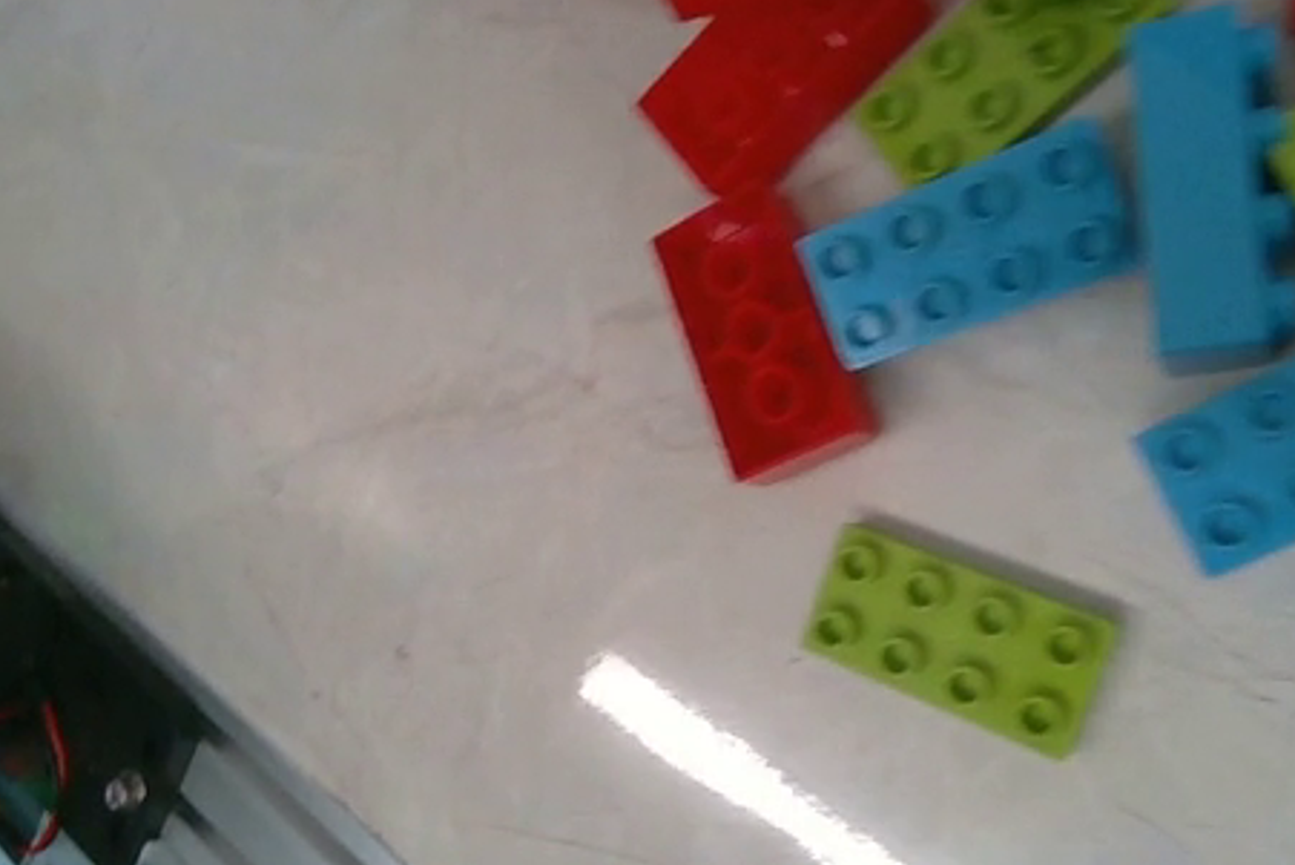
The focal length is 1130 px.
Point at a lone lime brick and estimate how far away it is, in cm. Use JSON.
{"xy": [963, 639], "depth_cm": 24.7}
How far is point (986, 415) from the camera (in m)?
0.255
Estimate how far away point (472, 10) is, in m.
0.327
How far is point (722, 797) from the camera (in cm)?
28.5
